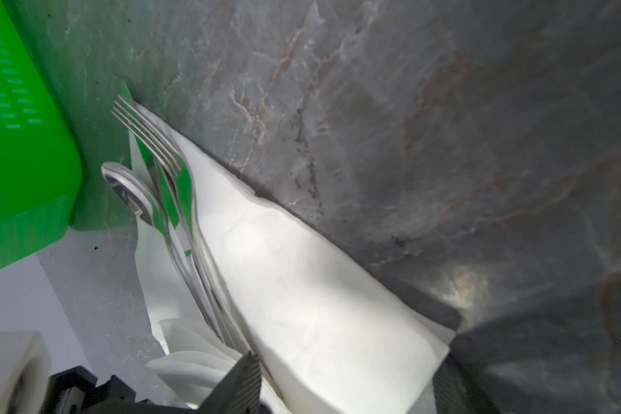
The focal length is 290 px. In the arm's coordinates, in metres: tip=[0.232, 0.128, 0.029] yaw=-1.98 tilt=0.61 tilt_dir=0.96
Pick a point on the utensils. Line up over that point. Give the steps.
Utensils: at (178, 206)
Where the gripper would land: (368, 337)
Error right in the picture ~ -0.121 m
Error up in the picture ~ 0.024 m
Picture right, in the arm's axes = (cos(yaw), sin(yaw)) = (cos(-1.98), sin(-1.98)) = (-0.398, -0.917)
Picture up, in the arm's axes = (-sin(yaw), cos(yaw)) = (0.917, -0.398)
Move = error right * picture right + error up * picture up = -0.121 * (-0.398, -0.917) + 0.024 * (0.917, -0.398) = (0.070, 0.101) m
New position = tip + move = (0.232, 0.128) + (0.070, 0.101) = (0.302, 0.229) m
Distance to move = sqrt(0.070**2 + 0.101**2) = 0.123 m
Already lined up (within 0.02 m)? 0.123 >= 0.02, so no
